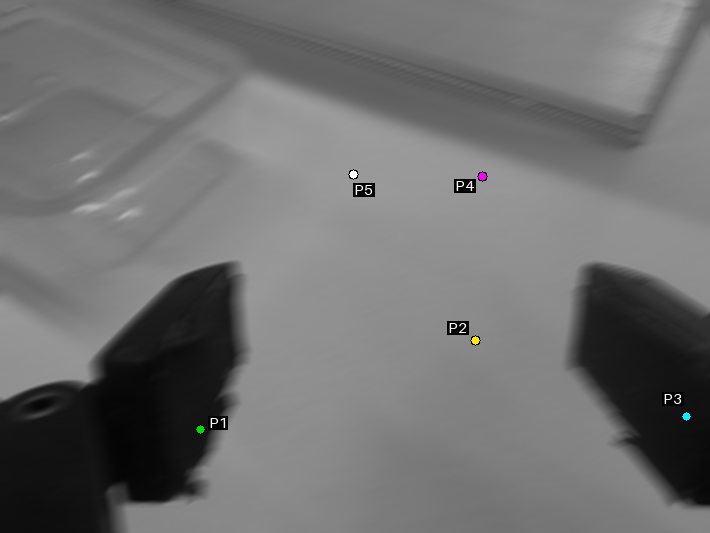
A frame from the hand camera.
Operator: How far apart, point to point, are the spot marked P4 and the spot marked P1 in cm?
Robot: About 18.0 cm.
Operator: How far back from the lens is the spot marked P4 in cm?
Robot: It's 22.2 cm away.
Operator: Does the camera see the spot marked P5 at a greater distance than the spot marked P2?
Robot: Yes.
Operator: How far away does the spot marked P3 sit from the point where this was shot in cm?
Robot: Maybe 6.8 cm.
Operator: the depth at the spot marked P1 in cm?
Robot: About 7.8 cm from the camera.
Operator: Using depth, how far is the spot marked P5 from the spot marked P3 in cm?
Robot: Straight line: 17.9 cm.
